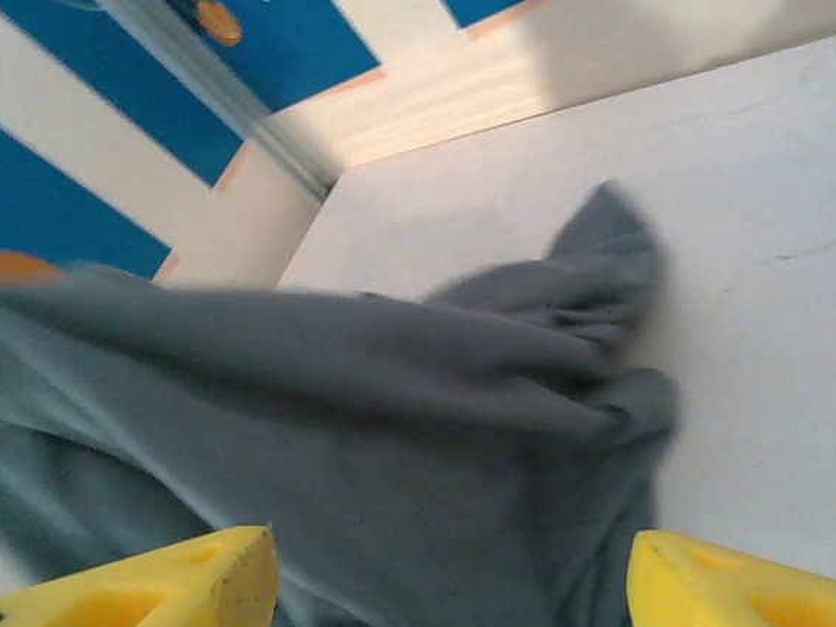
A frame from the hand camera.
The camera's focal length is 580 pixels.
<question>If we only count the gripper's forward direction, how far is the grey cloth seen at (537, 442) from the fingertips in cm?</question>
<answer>Approx. 22.0 centimeters.</answer>
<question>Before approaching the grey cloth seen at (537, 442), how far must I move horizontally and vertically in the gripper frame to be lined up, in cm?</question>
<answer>5.3 centimeters right, 13.5 centimeters down.</answer>
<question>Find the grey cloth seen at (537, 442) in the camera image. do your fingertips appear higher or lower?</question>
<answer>Lower.</answer>
